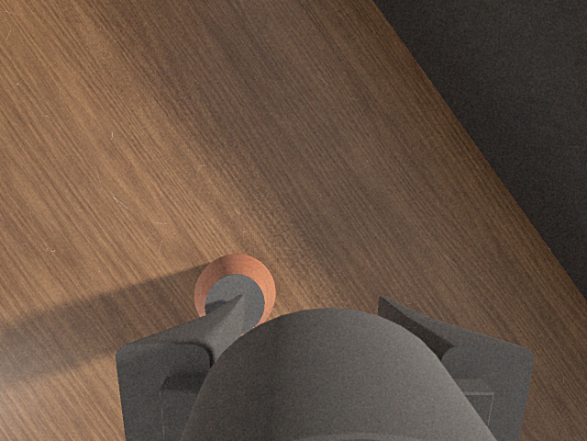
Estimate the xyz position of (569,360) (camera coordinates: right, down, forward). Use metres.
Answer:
(0.337, 0.171, 0.376)

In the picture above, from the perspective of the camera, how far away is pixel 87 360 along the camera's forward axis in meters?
0.285

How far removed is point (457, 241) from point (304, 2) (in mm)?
342

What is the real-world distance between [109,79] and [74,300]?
0.225 meters

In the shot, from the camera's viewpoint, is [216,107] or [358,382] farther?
[216,107]

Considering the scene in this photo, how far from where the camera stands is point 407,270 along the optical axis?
353 millimetres

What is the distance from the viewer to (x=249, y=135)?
0.340 meters

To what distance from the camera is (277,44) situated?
1.179 ft

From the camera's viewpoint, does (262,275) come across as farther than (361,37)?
No

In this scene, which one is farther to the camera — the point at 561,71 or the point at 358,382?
the point at 561,71

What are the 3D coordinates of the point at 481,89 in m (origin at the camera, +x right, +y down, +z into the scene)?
(0.322, -0.223, 0.525)

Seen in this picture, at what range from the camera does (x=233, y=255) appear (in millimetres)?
204

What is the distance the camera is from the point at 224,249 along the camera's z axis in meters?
0.319

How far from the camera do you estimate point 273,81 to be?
1.158 feet

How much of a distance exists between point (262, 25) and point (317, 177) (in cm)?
19.1

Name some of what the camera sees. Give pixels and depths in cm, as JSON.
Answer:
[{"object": "bottle", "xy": [237, 288], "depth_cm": 15.7}]

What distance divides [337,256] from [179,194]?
0.593ft

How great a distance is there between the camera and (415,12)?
541 mm
